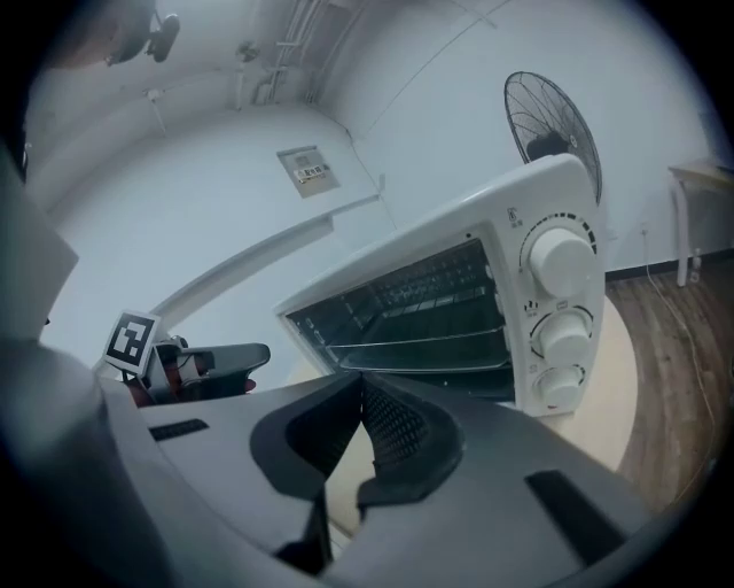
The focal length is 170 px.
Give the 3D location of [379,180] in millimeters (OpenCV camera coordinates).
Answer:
(153, -1221, 1733)

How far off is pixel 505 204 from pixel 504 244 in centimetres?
2.3

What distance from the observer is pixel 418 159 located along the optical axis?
1320mm

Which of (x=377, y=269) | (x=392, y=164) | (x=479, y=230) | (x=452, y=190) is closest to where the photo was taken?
(x=479, y=230)

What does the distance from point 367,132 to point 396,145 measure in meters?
0.410

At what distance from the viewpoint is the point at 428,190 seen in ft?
4.673

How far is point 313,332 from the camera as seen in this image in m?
0.353

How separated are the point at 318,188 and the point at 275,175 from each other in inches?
15.92

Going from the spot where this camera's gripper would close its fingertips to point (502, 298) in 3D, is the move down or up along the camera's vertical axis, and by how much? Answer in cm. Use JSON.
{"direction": "up", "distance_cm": 4.8}

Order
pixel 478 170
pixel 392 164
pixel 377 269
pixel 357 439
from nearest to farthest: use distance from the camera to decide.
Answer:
pixel 377 269
pixel 357 439
pixel 478 170
pixel 392 164

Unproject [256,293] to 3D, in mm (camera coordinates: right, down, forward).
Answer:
(-875, 21, 1258)

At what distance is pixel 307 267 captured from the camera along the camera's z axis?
1493 millimetres

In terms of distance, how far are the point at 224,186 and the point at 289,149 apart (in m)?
0.720

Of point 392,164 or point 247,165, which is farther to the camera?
point 392,164

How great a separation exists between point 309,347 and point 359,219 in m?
1.599

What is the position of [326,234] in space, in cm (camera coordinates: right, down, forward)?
(-37.7, -54.1, 160.8)

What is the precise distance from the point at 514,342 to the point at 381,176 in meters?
2.029

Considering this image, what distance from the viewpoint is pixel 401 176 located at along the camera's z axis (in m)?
1.526

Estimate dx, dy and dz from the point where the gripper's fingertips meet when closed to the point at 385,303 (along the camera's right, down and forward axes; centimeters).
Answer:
(6.6, -1.6, 38.3)

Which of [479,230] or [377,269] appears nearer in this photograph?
[479,230]

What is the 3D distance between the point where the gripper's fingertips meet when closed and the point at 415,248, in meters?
0.096

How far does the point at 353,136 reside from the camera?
1.601 m

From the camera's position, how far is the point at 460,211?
0.300 ft

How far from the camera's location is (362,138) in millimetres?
1546

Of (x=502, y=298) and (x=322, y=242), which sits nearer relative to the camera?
(x=502, y=298)

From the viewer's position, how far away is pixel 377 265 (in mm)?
145

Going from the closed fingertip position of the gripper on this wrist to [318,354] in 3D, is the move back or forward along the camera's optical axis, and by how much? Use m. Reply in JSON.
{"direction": "forward", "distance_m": 0.240}
